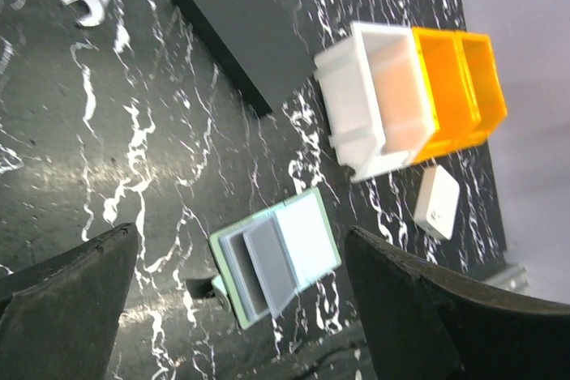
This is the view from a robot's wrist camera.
> length the white bin please
Use millimetres. Digits only.
198
> Tell me the actual length of the small white box seen at (439, 194). Use millimetres. Digits only.
112
> camera to the small white box seen at (439, 194) distance pls
Use millimetres. Digits only.
551
> Width of the white bin please. Use millimetres. Digits only.
134
> What's the range from the camera to the white bin (millimetres)? Digits only.
399
